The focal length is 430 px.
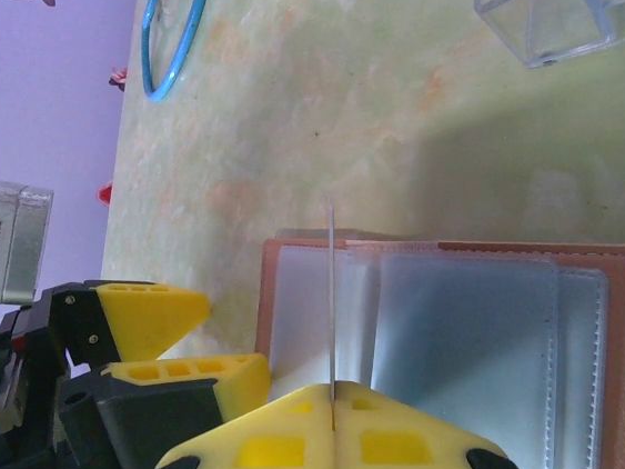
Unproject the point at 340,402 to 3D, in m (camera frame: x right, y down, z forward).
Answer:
(0.005, 0.031, 0.080)

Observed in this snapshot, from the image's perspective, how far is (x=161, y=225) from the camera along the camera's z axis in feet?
1.23

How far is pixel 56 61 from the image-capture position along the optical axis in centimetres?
60.5

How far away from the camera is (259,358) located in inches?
7.01

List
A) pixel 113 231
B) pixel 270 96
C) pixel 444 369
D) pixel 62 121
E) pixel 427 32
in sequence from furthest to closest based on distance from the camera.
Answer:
pixel 62 121
pixel 113 231
pixel 270 96
pixel 427 32
pixel 444 369

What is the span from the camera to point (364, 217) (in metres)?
0.16

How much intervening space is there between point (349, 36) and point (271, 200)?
0.281 ft

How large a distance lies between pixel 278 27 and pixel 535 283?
0.20 meters

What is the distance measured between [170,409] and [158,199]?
11.19 inches

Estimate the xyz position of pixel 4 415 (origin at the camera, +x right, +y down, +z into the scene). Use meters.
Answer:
(-0.102, 0.060, 0.144)

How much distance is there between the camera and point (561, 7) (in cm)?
10.8

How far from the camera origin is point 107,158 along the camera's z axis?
645 mm

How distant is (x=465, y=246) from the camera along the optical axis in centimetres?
12.4

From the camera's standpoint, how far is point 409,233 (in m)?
0.14

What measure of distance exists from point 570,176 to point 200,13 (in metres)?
0.33

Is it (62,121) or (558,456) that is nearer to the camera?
(558,456)

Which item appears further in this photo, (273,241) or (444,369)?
(273,241)

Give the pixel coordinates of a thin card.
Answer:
(331,302)
